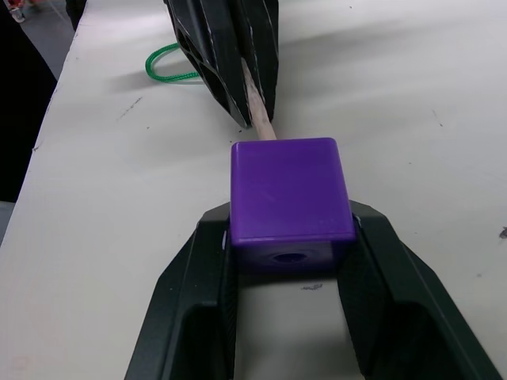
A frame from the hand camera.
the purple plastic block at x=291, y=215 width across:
3 centimetres
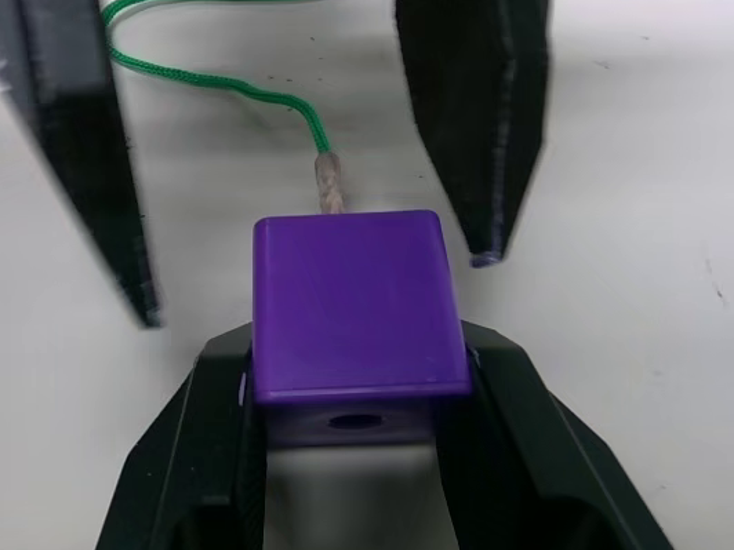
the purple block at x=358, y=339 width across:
3 centimetres
